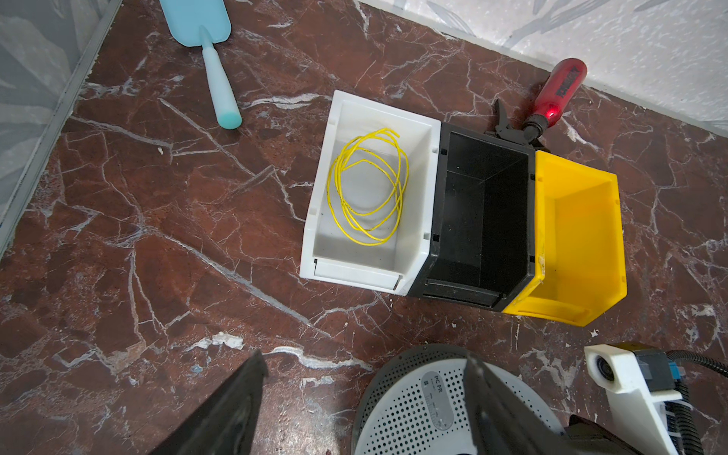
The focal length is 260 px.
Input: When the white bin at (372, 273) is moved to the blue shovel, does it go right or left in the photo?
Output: Left.
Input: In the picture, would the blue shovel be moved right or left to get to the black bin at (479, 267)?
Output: Right.
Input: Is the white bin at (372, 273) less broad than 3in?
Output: No.
